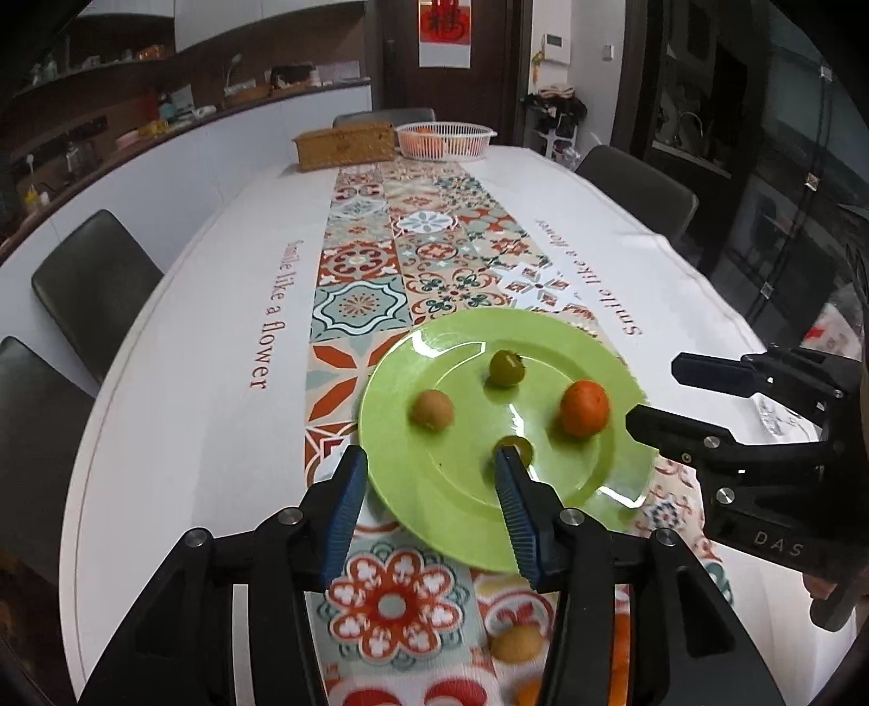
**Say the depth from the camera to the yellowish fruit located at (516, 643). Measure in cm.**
Maybe 12.6cm.

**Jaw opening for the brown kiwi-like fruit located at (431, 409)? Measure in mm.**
Looks like 30mm.

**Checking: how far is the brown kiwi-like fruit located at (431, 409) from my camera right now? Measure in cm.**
It's about 21.9cm away.

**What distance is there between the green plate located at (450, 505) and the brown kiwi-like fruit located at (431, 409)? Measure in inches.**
About 2.5in apart.

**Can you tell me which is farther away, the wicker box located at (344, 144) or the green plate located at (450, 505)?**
The wicker box is more distant.

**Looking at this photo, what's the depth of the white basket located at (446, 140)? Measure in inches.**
I'd say 26.4in.

